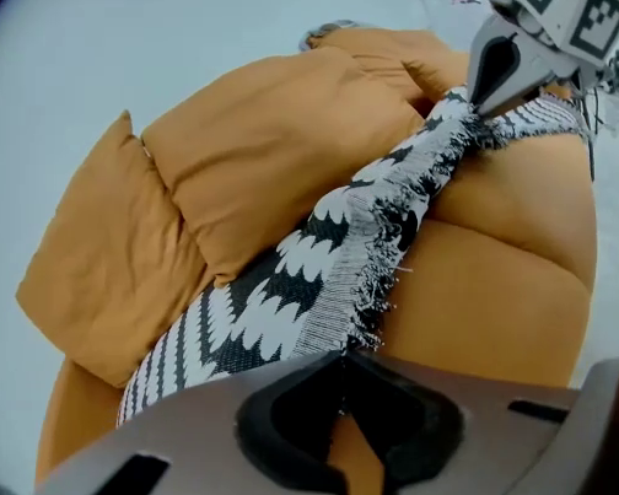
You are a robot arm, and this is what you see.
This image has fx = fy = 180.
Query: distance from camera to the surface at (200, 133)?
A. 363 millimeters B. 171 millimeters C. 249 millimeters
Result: C.
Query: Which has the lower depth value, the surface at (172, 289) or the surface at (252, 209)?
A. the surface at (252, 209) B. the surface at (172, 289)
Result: A.
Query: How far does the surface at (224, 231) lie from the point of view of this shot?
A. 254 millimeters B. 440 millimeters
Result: A.
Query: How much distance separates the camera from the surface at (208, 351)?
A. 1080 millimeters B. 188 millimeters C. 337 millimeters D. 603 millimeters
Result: B.
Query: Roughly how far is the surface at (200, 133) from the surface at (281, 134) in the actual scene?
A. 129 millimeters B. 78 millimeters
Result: A.
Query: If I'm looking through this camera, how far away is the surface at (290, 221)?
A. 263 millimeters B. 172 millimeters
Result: A.
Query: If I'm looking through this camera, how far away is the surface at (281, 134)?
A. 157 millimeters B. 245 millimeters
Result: B.
